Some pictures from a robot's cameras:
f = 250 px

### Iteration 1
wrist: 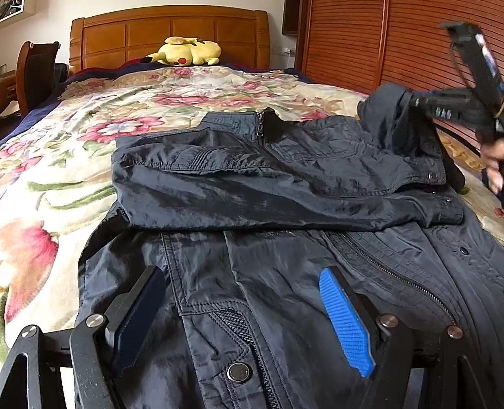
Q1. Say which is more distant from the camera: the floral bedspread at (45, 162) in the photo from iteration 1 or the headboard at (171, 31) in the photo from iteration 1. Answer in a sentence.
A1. That's the headboard.


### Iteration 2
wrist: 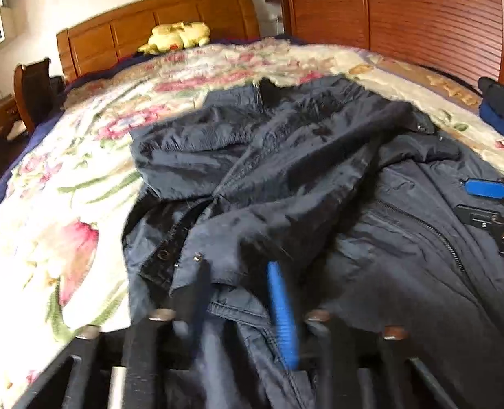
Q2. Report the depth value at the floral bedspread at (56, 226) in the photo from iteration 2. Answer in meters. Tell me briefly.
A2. Maybe 0.285 m.

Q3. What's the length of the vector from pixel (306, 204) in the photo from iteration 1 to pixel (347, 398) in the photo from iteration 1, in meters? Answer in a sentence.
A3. I'd say 0.204 m.

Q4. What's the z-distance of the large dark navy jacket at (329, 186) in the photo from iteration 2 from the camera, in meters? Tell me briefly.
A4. 0.237 m from the camera.

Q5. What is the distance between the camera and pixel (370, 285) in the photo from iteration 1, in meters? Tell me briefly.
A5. Roughly 0.183 m from the viewpoint.

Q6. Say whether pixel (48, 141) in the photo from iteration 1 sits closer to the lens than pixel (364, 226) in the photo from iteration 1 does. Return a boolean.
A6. False

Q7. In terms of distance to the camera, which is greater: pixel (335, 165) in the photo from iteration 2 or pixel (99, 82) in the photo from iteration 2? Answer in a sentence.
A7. I'd go with pixel (99, 82) in the photo from iteration 2.

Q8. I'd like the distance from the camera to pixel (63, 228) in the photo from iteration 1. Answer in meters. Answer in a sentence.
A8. It's about 0.229 m away.

